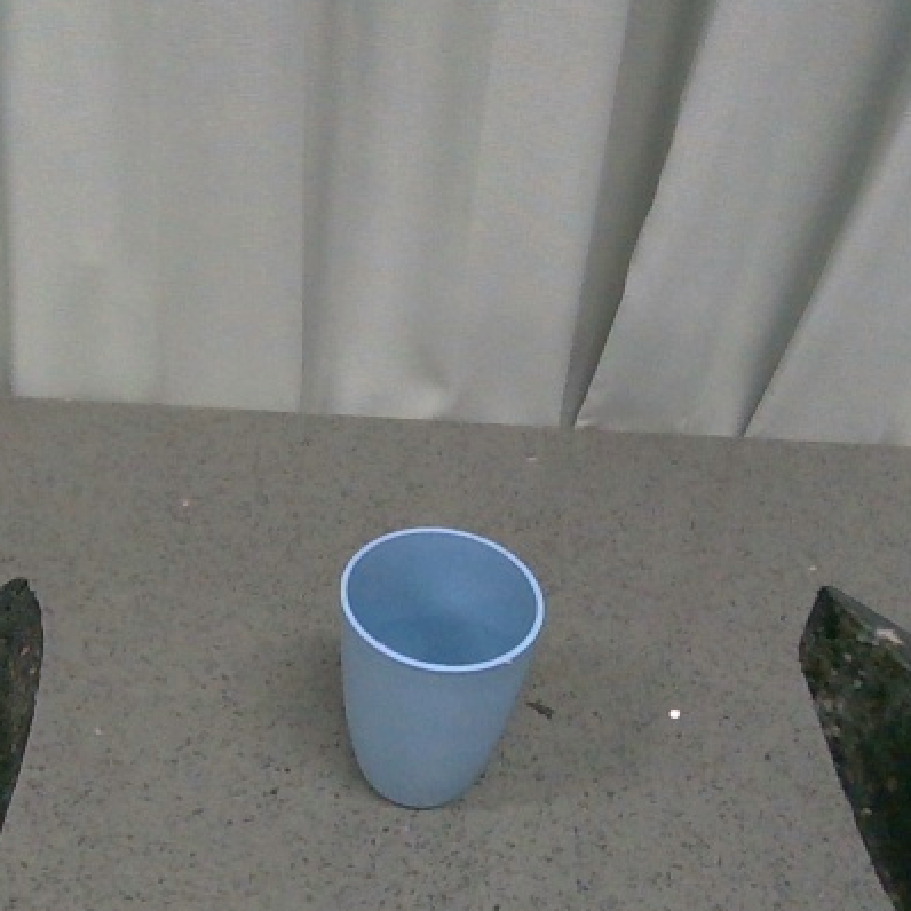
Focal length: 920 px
### What's the overall length of the blue cup (meters)? Digits only.
0.115

### Is the breadth of the blue cup smaller than 0.05 m? Yes or no?
No.

